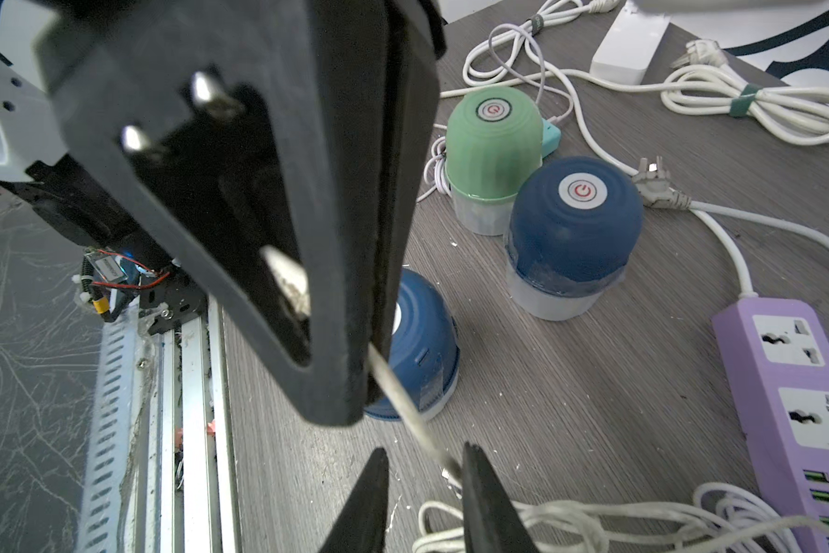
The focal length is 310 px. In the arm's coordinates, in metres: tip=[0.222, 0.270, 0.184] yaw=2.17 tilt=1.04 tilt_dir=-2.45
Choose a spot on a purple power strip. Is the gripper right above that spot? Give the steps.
Purple power strip: pixel (801, 385)
Going straight down, the gripper lands at: (466, 481)
Offset right in the image ≈ 0.223 m
Offset up in the image ≈ 0.051 m
Image right, in the arm's axes = (cos(yaw), sin(yaw)) = (cos(2.17), sin(2.17)) = (-0.564, 0.826)
Image up, in the arm's axes = (-sin(yaw), cos(yaw)) = (-0.826, -0.564)
Move = offset right × image right + offset up × image up = 0.223 × (-0.564, 0.826) + 0.051 × (-0.826, -0.564) = (-0.168, 0.155) m
Goal = tip + move = (0.222, 0.270) + (-0.168, 0.155) = (0.054, 0.425) m
Distance to move = √((-0.168)² + 0.155²) = 0.229 m
Lined up (within 0.02 m)? 0.229 ≥ 0.02, so no
